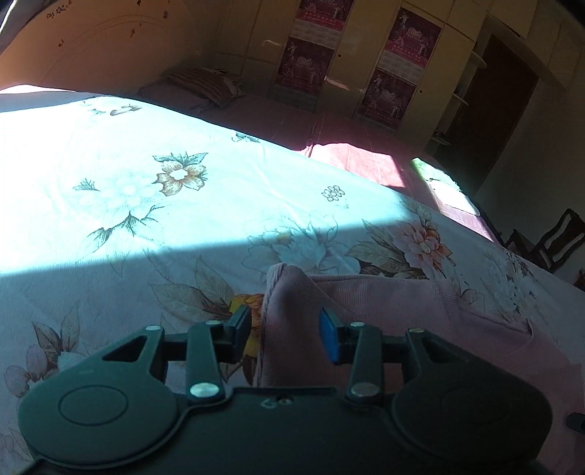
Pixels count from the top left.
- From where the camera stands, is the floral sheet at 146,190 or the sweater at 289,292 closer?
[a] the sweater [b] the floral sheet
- a
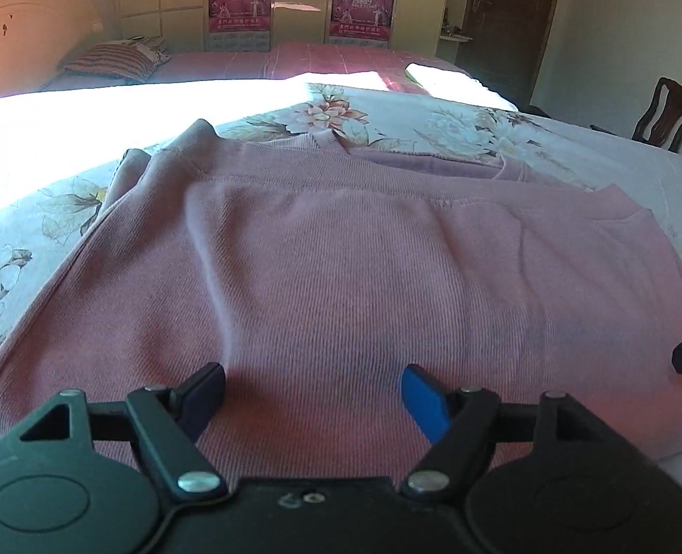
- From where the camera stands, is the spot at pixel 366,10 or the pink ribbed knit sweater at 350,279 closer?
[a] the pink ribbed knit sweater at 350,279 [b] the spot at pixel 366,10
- a
